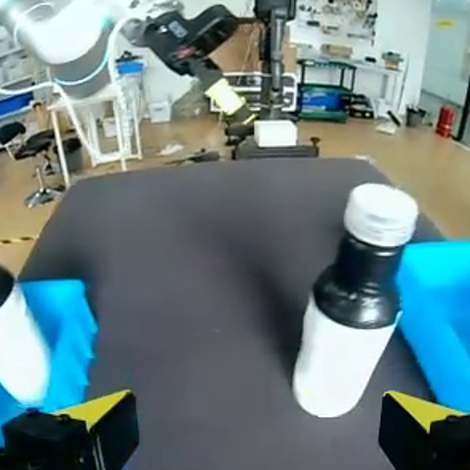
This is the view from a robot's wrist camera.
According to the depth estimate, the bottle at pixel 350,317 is 8.1 inches from the camera.
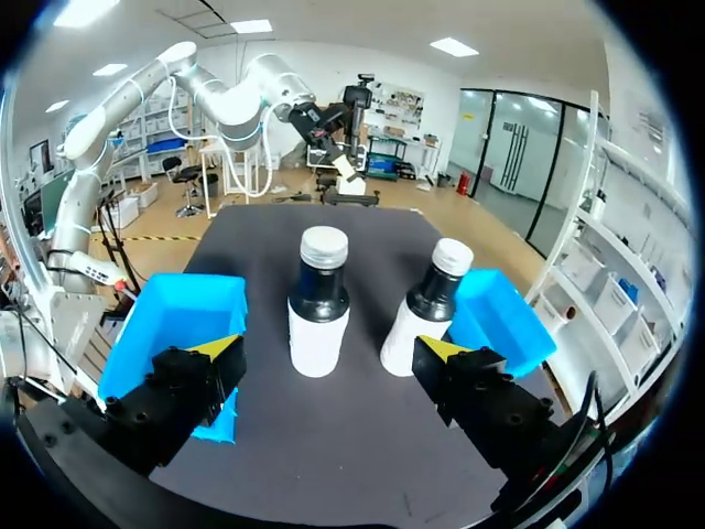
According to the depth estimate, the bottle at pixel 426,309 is 9.0 inches from the camera.
